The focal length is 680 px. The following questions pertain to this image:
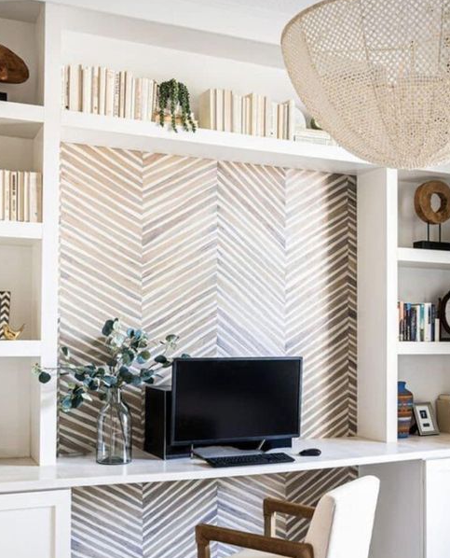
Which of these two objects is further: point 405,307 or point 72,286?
point 405,307

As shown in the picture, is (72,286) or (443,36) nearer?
(443,36)

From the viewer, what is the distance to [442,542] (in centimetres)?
339

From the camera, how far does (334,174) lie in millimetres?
4011

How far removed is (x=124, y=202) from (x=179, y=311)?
2.02 ft

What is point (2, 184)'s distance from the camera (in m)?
2.96

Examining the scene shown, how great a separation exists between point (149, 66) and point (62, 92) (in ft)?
1.85

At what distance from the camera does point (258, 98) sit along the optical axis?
3556 mm

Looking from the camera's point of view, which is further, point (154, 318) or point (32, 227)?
point (154, 318)

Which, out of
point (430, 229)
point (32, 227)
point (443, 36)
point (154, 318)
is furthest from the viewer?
point (430, 229)

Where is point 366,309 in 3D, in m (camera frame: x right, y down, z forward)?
(0.81, 0.17, 3.91)

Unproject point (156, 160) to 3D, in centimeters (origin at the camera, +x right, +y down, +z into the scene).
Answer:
(-35, -60, 355)

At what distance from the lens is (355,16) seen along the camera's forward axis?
166 centimetres

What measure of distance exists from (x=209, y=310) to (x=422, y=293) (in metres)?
1.41

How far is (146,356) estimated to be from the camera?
3085 mm

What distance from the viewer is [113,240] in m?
3.43

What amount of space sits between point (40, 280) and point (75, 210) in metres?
0.52

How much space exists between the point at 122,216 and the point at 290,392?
3.99 feet

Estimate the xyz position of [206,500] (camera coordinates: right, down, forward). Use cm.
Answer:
(-10, 117, 355)

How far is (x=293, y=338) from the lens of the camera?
12.6 feet

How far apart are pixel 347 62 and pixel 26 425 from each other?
7.37ft

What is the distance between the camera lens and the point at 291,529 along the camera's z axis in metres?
3.74

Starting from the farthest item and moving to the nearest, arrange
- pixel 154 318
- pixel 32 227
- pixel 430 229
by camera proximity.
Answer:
pixel 430 229
pixel 154 318
pixel 32 227
